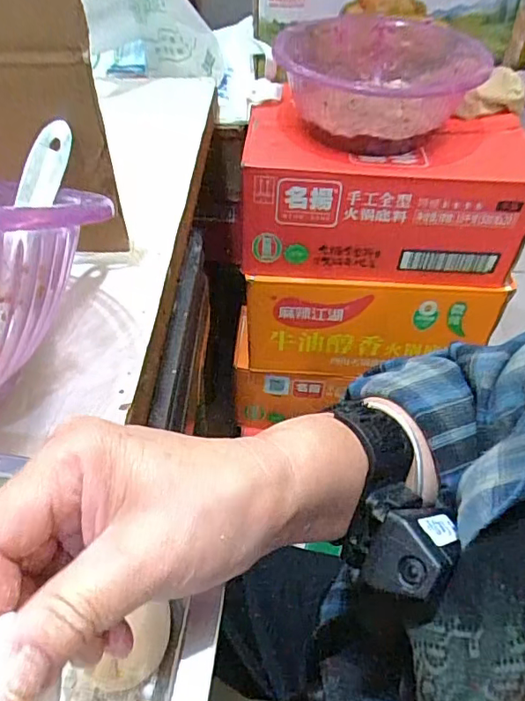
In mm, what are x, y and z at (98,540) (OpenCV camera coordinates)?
(-52, 60, 165)

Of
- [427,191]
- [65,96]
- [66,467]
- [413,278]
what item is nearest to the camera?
[66,467]

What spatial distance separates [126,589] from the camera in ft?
0.515

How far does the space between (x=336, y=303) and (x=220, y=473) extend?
77.3 centimetres

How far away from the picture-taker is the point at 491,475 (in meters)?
0.227

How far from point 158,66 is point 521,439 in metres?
1.004

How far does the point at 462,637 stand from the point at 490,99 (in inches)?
35.32

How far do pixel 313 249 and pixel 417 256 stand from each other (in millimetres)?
162

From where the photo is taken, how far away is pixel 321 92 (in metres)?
0.769

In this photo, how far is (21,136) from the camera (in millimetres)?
451

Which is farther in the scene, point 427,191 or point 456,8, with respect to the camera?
point 456,8

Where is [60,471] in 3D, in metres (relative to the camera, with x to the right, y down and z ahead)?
(-0.064, 0.038, 0.165)

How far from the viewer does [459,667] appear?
194 mm

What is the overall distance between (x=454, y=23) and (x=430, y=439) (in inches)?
33.87

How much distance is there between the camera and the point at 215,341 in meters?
1.006

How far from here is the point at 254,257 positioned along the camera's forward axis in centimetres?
89.4

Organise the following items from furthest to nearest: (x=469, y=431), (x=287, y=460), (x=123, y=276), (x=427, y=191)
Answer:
(x=427, y=191) → (x=123, y=276) → (x=469, y=431) → (x=287, y=460)

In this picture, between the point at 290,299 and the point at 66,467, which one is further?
the point at 290,299

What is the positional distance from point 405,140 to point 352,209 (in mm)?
123

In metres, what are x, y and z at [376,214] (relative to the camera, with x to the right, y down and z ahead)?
(0.167, -0.199, 0.817)

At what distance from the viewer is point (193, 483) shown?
0.173 metres

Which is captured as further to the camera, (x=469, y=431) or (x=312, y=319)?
(x=312, y=319)

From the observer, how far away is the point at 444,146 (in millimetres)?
868
